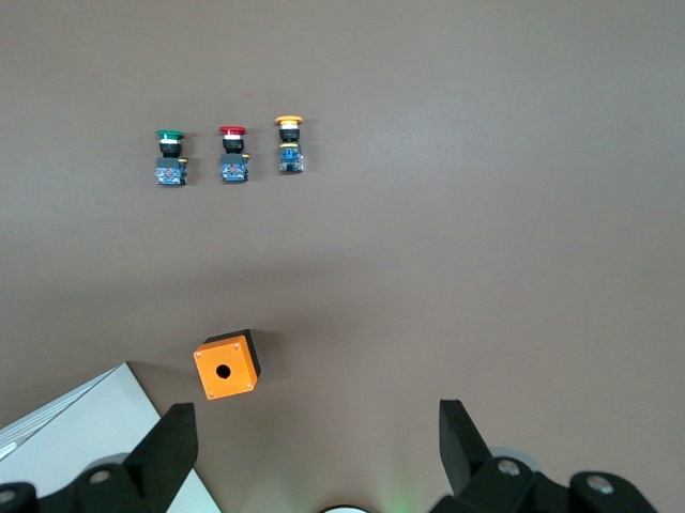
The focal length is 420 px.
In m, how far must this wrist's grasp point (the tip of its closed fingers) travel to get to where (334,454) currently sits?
0.604

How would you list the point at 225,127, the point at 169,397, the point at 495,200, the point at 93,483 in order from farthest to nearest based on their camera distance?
1. the point at 169,397
2. the point at 495,200
3. the point at 225,127
4. the point at 93,483

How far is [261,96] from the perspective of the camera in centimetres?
60.6

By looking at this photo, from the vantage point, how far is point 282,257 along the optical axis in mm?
645

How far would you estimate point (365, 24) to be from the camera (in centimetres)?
58.9

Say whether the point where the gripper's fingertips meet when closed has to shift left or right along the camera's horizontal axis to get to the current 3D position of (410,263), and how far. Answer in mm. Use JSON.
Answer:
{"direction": "right", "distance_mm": 113}

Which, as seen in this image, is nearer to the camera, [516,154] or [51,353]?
[516,154]

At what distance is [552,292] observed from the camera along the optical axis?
65.5 cm

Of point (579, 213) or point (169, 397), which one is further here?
point (169, 397)

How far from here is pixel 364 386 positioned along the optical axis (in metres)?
0.681

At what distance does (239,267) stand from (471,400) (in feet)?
1.435

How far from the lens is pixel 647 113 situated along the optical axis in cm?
61.1

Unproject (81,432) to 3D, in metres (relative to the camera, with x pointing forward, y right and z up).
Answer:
(0.519, -0.333, -0.221)

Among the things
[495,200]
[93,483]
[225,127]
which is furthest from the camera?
[495,200]

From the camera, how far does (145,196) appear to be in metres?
0.629

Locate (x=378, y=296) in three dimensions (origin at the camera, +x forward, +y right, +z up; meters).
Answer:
(0.656, 0.052, -0.061)

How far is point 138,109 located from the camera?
60.8cm

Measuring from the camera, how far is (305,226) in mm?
638

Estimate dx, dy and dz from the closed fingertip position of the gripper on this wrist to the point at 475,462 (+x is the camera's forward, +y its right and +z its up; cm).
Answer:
(-5.0, 4.7, 0.3)

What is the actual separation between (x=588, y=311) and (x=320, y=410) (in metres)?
0.464

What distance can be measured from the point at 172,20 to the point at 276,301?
0.438m

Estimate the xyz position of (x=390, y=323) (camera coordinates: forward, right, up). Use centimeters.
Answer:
(66.3, 7.2, -10.4)

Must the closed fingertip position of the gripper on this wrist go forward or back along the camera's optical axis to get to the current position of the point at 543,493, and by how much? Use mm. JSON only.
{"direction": "back", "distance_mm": 64}

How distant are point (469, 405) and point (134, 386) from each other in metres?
0.546

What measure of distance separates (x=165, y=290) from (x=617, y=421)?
778 millimetres

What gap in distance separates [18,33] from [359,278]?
1.990 ft

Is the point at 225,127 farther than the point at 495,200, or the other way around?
the point at 495,200
